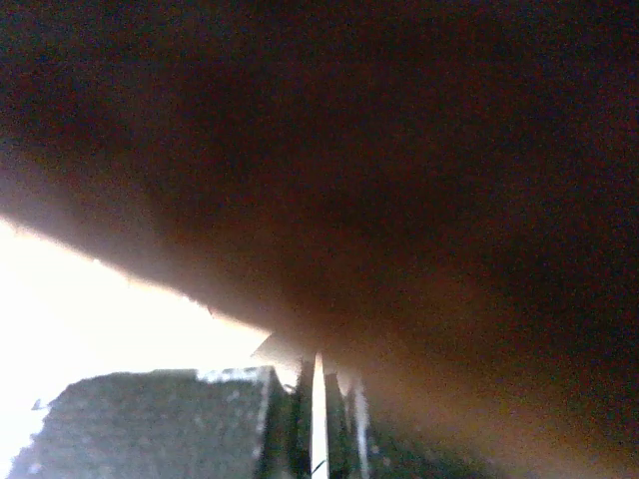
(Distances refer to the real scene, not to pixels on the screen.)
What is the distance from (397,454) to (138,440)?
0.065 feet

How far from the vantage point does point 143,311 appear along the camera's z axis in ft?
0.82

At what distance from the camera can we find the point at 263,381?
39 mm

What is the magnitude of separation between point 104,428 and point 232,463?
1.0 centimetres

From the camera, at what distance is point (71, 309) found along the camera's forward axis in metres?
0.26

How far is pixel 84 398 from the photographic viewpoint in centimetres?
3.2

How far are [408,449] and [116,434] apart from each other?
2.3 cm

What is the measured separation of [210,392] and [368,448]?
1.4cm

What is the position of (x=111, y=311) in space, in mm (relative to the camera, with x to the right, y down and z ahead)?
(-139, 45, 255)

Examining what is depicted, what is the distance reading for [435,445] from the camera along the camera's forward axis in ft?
0.10

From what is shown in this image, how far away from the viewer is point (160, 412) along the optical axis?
0.03m

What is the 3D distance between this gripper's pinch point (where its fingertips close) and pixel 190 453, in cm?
12.0

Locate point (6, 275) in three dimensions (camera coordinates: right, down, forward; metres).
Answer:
(-0.214, 0.022, 0.261)

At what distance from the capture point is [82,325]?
0.26 m

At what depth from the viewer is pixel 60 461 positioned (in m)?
0.03

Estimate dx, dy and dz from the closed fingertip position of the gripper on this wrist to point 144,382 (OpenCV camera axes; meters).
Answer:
(-0.013, -0.008, -0.117)

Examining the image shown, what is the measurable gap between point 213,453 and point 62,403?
0.045ft

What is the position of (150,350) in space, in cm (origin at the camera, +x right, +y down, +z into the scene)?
(-11.4, 7.0, 25.6)

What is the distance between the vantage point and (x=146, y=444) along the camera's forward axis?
0.097 ft
